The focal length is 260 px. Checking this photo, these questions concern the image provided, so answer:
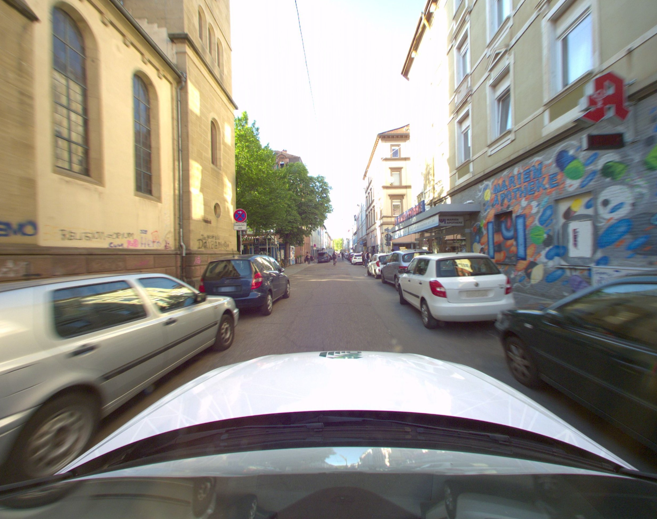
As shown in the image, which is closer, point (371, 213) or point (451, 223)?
point (451, 223)

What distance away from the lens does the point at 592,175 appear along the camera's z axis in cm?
556

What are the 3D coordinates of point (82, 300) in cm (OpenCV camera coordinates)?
(-211, 34, 231)

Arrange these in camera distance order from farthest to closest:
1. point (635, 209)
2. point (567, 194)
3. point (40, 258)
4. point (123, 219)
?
1. point (123, 219)
2. point (567, 194)
3. point (40, 258)
4. point (635, 209)

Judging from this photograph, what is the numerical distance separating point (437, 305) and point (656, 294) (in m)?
3.18

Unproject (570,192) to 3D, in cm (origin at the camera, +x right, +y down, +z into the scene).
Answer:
(595, -163, 611)

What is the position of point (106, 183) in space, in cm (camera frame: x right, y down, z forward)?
(-651, -220, 778)

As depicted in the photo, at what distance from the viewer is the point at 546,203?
270 inches

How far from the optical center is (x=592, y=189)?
5536 mm

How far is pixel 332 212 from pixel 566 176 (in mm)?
27037

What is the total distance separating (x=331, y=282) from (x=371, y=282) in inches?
83.1

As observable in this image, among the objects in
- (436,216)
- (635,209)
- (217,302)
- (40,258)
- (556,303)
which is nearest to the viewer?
(556,303)

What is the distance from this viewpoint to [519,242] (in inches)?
314

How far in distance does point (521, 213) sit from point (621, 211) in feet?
9.22

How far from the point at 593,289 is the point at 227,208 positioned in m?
15.2

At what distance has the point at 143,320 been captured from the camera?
9.07 ft

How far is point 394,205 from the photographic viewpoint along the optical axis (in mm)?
35074

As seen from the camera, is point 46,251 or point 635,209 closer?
point 635,209

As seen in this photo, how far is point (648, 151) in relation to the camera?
448cm

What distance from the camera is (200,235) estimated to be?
39.1 ft

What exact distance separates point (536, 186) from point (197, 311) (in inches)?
353

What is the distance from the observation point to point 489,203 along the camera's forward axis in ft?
31.1

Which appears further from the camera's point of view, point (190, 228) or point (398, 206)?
point (398, 206)
